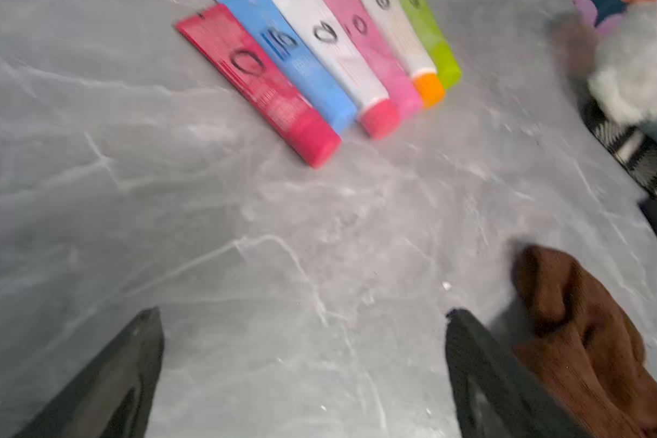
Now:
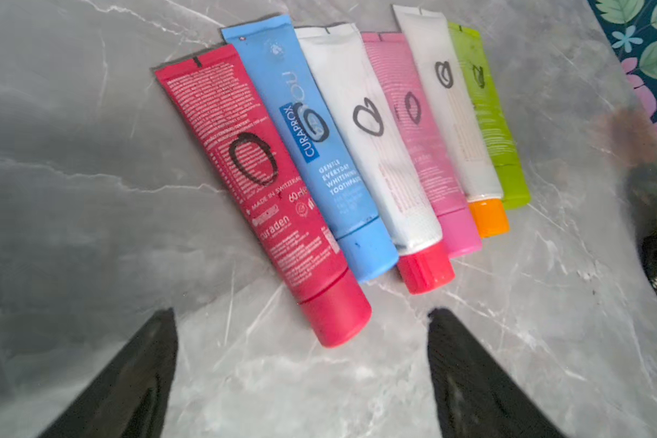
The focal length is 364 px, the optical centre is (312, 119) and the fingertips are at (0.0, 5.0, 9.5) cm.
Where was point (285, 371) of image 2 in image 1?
[291, 190]
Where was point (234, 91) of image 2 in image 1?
[228, 28]
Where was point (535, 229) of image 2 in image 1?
[480, 102]
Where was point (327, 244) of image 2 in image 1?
[303, 102]
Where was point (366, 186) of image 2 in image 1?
[327, 70]
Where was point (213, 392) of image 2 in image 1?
[245, 201]
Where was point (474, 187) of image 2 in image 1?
[412, 67]
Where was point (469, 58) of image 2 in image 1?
out of view
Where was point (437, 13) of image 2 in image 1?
out of view
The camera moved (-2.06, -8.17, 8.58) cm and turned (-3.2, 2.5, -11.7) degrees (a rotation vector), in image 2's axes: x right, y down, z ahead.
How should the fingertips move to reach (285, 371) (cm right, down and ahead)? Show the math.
In image 1: (291, 190)
Lens distortion: small
Corrected for the turn = (291, 190) rotated by (3.2, -2.5, 11.7) degrees = (264, 162)
Disparity in y = 162 - 371 = -209 px
Pixels from centre = 162 - 119 = 43 px
Depth = (focal length × move down - pixels from centre × move ahead) / disparity = (364 × (-8.17) - 43 × 8.58) / (-209) = (-2973.88 - 368.94) / (-209) = -3342.82 / (-209) = 16.0 cm
Right of the camera ≈ -1.2 cm
Down from the camera ≈ 10.4 cm
Offset = (right, down, depth) - fingertips = (-1.2, 10.4, 16.0) - (0.0, 5.0, 9.5) = (-1.2, 5.4, 6.5) cm
Would closing now pinch that exact spot? no
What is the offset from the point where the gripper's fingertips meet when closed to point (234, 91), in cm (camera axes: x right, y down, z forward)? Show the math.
In image 1: (228, 28)
Lens distortion: small
Corrected for the turn = (228, 28) rotated by (3.2, -2.5, 11.7) degrees = (233, -12)
Disparity in y = -12 - 91 = -103 px
Pixels from centre = -12 - 119 = -131 px
Depth = (focal length × move down - pixels from centre × move ahead) / disparity = (364 × (-8.17) - (-131) × 8.58) / (-103) = (-2973.88 - (-1123.98)) / (-103) = -1849.9 / (-103) = 18.0 cm
Right of the camera = (x - centre x) × depth / focal length = (234 - 312) × 18.0 / 364 = -3.9 cm
Down from the camera = (y - centre y) × depth / focal length = (91 - 119) × 18.0 / 364 = -1.4 cm
Offset = (right, down, depth) - fingertips = (-3.9, -1.4, 18.0) - (0.0, 5.0, 9.5) = (-3.9, -6.4, 8.5) cm
Would closing now pinch that exact spot? no
